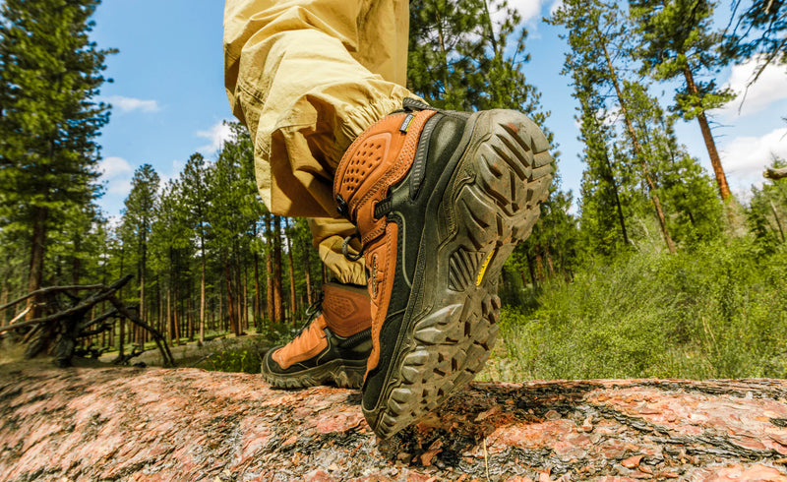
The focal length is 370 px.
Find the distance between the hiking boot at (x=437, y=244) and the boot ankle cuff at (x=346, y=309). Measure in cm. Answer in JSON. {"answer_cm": 20.2}
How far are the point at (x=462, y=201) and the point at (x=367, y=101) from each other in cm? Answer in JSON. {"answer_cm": 16.6}
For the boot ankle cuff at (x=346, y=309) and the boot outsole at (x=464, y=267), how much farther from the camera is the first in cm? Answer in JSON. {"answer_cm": 16.2}
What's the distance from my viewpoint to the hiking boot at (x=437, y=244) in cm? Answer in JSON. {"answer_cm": 33.2}
